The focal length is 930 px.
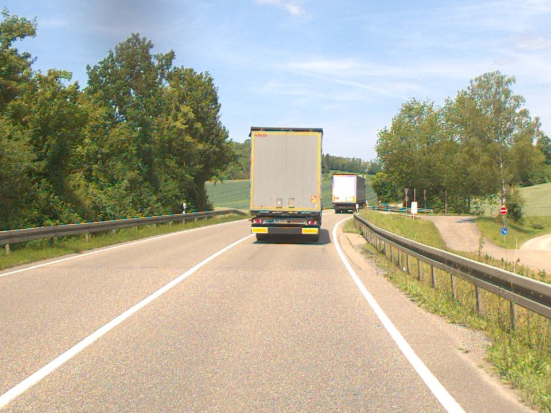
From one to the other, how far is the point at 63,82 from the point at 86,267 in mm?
19723

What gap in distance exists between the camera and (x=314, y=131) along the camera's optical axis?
106 feet

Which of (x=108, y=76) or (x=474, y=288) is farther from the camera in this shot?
(x=108, y=76)

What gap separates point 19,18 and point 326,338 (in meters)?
17.1

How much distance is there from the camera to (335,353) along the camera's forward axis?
943cm

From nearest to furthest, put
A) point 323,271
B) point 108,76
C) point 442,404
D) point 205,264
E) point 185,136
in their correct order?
point 442,404 < point 323,271 < point 205,264 < point 108,76 < point 185,136

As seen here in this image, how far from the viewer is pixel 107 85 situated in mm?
56758

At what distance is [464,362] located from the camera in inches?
354

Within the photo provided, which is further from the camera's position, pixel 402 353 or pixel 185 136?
pixel 185 136

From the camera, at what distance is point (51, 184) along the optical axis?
3631cm

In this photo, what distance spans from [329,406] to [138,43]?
2098 inches

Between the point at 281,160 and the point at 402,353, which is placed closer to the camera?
the point at 402,353

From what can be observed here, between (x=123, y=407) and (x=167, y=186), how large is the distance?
52006 mm

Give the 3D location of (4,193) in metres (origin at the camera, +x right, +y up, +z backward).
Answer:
(-9.73, 0.45, -33.48)

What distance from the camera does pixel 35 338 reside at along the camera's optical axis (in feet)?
34.0

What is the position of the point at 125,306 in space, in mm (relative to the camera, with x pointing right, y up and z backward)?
(-2185, -1389, -13540)

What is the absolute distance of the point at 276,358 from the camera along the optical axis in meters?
9.15

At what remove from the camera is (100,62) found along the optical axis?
5588cm

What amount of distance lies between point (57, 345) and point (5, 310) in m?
3.41

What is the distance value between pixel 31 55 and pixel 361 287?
494 inches

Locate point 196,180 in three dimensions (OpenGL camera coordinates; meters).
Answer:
(-5.92, 1.84, -69.18)

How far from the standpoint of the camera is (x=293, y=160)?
32.1 meters

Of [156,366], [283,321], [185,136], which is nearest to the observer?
[156,366]
